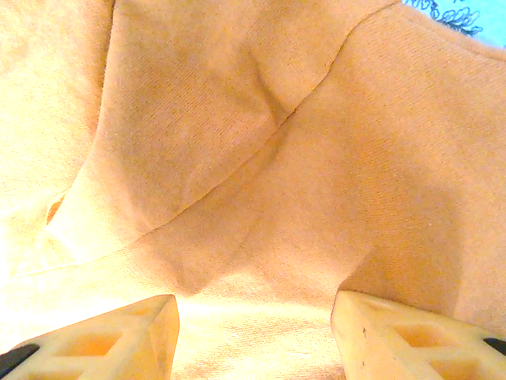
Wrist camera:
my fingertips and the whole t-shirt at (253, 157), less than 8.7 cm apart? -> Yep
